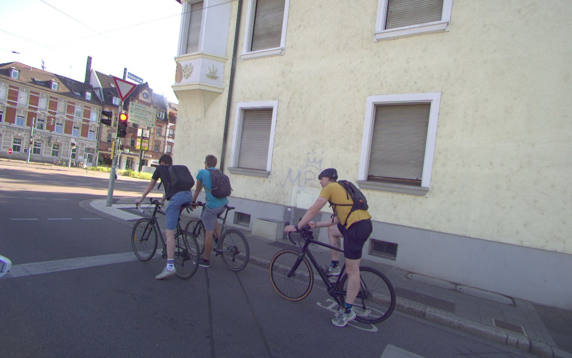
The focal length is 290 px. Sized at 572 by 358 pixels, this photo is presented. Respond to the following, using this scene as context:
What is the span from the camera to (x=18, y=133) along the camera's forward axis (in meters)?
44.8

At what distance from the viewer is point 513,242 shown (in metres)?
5.30

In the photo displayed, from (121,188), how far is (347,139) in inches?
632

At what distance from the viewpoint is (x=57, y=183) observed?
1607 cm

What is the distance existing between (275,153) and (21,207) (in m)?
7.09

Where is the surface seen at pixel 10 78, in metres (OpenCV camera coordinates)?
(-40.98, -15.44, 43.51)

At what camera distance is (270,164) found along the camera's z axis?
8.13 meters

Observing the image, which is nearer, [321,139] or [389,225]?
[389,225]

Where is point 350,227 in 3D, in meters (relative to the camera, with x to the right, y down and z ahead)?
(0.74, 0.46, 3.48)

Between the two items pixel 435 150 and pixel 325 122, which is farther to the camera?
pixel 325 122

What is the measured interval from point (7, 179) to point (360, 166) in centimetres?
1692

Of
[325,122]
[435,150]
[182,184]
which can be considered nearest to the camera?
[182,184]

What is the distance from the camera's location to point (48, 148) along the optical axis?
158ft

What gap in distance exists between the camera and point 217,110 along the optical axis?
931 cm

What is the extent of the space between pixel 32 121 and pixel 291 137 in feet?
167

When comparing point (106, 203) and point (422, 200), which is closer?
point (422, 200)

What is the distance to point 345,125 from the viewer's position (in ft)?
23.2

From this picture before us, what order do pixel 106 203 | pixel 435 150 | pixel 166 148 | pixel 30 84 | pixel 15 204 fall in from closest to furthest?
pixel 435 150 < pixel 15 204 < pixel 106 203 < pixel 30 84 < pixel 166 148

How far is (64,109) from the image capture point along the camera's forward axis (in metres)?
49.7

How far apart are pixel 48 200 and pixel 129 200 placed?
2.96 meters

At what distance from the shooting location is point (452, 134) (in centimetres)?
590

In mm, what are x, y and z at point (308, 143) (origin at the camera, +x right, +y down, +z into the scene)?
(549, -1077, 7573)

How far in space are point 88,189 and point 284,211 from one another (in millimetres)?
12456
